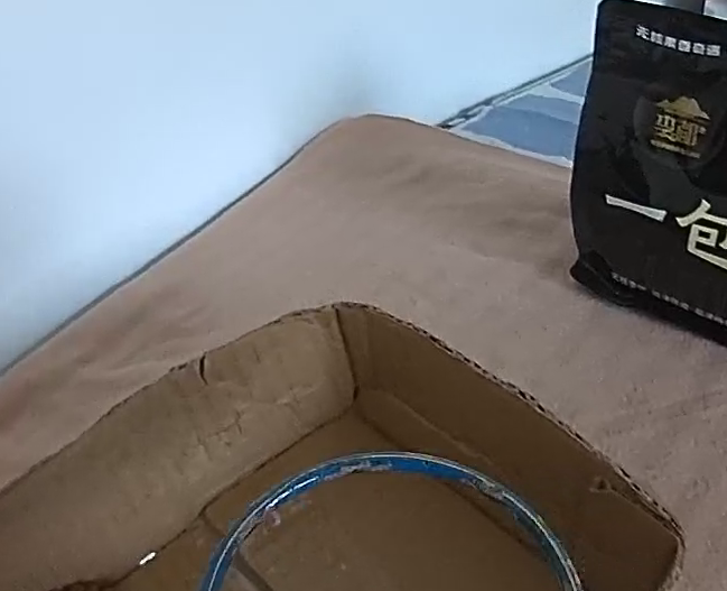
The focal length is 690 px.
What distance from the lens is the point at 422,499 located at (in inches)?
9.93

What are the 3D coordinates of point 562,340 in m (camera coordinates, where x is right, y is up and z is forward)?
(0.097, -0.020, 0.327)

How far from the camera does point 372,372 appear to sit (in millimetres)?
277

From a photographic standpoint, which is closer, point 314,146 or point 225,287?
point 225,287

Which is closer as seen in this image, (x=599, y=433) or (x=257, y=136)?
(x=599, y=433)

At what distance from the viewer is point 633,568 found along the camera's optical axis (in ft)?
0.60

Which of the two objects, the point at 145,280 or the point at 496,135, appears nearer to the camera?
the point at 145,280

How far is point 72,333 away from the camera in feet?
1.27

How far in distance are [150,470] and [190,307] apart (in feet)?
0.51

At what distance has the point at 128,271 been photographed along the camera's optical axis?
44.4cm

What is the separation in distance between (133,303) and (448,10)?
0.39 m

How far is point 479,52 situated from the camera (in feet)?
2.10

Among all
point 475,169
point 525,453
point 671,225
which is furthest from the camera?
point 475,169

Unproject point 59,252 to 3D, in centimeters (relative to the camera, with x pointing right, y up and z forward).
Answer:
(-18.8, 3.4, 40.3)

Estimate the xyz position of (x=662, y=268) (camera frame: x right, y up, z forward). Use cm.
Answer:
(14.3, 1.8, 31.4)

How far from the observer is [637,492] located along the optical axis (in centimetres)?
17.6

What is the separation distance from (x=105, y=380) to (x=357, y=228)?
0.584ft

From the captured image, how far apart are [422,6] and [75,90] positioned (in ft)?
1.03

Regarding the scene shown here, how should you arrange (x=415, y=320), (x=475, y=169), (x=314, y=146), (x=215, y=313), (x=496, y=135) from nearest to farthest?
1. (x=415, y=320)
2. (x=215, y=313)
3. (x=475, y=169)
4. (x=314, y=146)
5. (x=496, y=135)

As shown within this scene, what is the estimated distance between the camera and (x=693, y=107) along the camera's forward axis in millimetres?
281

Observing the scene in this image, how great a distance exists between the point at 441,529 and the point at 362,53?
0.41 meters

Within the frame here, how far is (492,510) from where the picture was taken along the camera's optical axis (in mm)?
241

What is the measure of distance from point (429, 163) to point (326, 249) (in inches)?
4.55
